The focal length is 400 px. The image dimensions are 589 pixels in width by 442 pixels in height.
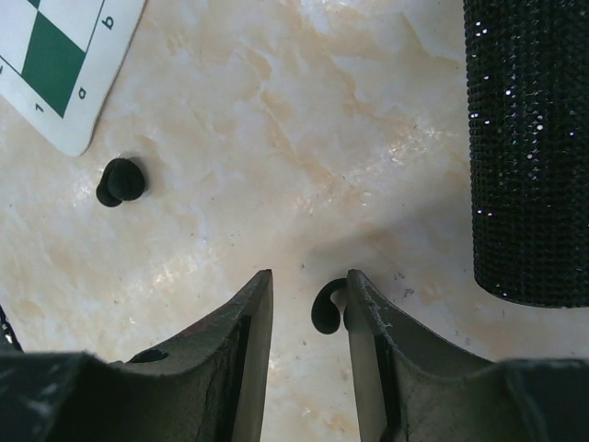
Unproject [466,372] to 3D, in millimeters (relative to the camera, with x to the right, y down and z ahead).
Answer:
(27, 24, 61)

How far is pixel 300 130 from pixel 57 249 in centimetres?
17.2

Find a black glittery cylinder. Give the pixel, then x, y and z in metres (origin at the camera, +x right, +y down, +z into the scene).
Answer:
(549,147), at (0.063, -0.018, 0.094)

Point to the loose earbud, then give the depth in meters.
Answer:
[125, 180], 0.192 meters

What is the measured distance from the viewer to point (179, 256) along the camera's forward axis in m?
0.200

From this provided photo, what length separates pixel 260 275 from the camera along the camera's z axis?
0.134 metres

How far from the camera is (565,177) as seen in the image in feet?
0.305

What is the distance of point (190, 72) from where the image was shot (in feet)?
0.575

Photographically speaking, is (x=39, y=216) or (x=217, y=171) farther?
(x=39, y=216)

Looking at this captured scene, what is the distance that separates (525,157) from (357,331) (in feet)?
0.212

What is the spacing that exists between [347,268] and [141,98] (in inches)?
4.86

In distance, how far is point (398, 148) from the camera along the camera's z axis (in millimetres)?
142

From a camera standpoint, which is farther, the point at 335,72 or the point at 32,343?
the point at 32,343

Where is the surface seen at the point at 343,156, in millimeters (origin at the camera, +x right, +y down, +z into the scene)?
(19, -25, 152)

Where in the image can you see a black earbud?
[327,307]

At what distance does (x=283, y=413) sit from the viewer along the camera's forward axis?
19.1cm

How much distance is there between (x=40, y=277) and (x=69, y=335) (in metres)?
0.040

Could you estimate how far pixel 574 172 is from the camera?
92mm

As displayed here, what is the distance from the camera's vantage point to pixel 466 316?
14.3 cm
